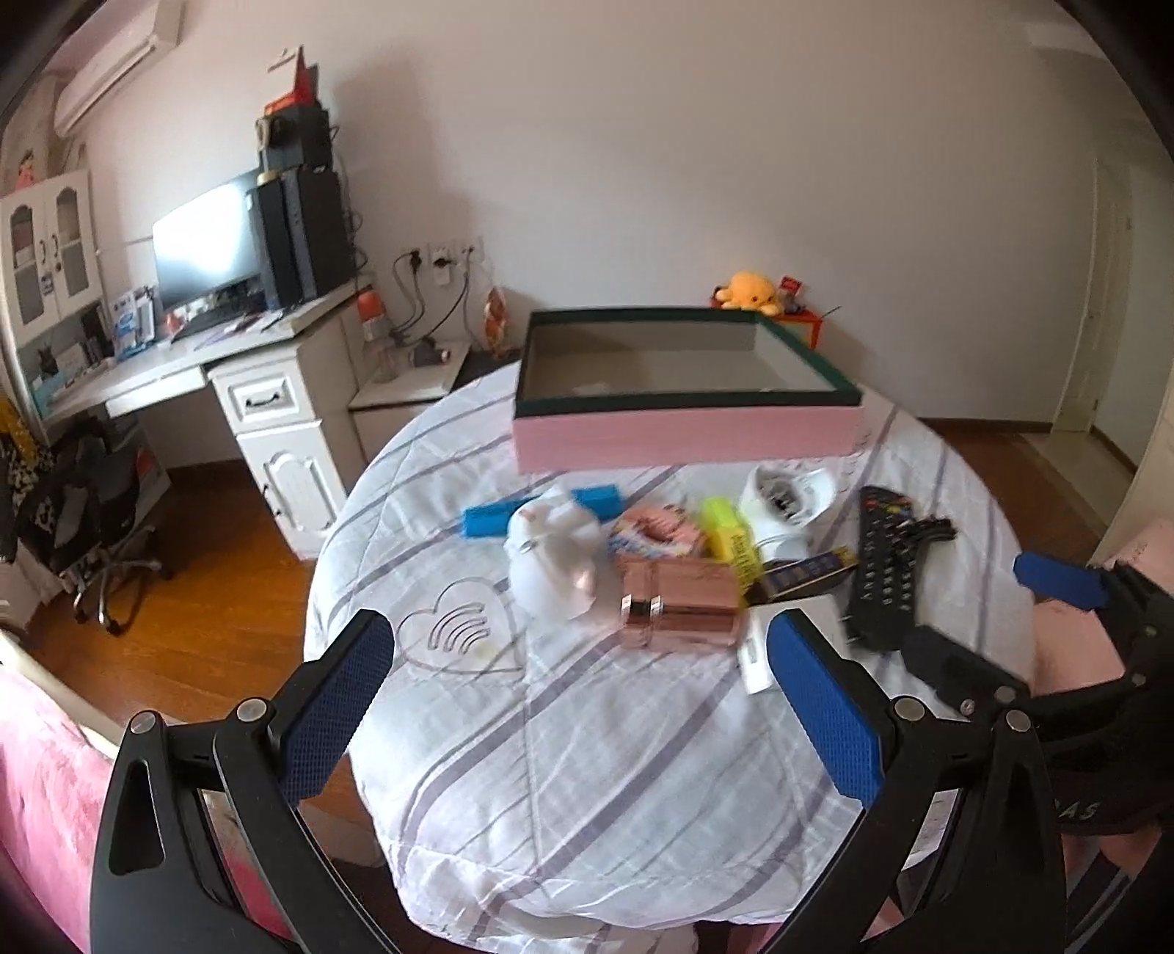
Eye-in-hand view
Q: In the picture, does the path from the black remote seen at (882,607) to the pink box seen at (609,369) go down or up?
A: Up
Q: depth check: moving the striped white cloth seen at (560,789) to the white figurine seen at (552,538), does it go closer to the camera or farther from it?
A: Farther
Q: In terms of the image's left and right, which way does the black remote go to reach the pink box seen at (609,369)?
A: Left
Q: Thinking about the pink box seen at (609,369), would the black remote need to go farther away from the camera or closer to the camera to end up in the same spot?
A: Farther
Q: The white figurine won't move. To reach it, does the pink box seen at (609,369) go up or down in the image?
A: Down
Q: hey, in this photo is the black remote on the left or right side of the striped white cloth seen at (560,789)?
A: Right
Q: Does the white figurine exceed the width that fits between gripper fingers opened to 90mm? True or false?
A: False
